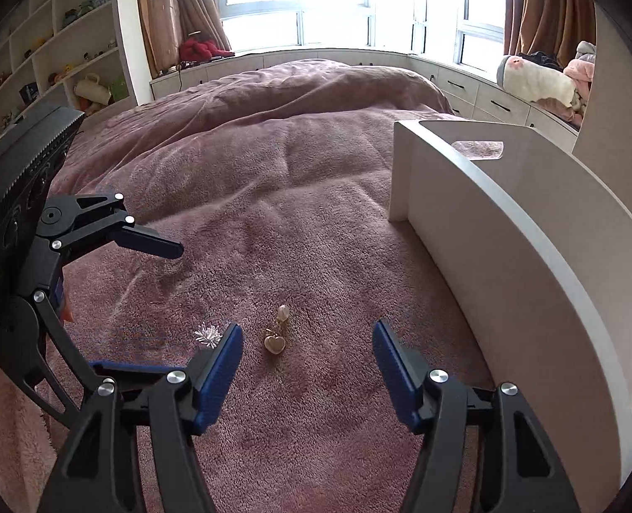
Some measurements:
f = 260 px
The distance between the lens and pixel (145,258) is 0.201 m.
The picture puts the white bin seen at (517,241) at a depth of 0.087 m.
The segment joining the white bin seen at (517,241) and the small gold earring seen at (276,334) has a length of 0.147 m.
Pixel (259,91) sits 0.387 m from the camera.
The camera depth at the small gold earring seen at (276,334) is 0.159 m.
